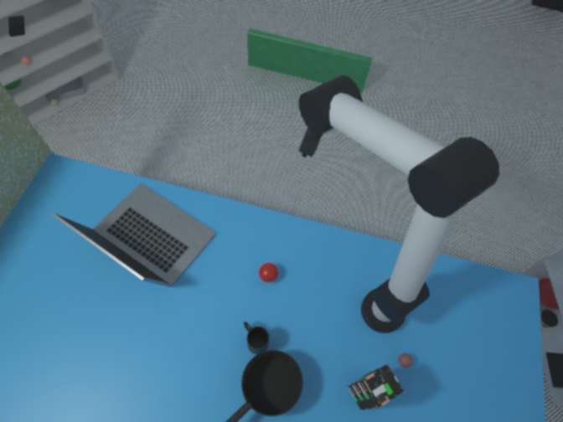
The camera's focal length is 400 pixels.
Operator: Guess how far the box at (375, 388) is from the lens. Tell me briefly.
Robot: Somewhere near 101 cm.
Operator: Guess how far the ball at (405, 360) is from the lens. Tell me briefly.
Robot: Somewhere near 120 cm.
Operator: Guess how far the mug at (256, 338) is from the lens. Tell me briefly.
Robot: Somewhere near 125 cm.
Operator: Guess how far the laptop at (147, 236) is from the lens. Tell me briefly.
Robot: Somewhere near 138 cm.
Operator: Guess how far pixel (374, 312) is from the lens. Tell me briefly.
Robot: Somewhere near 126 cm.
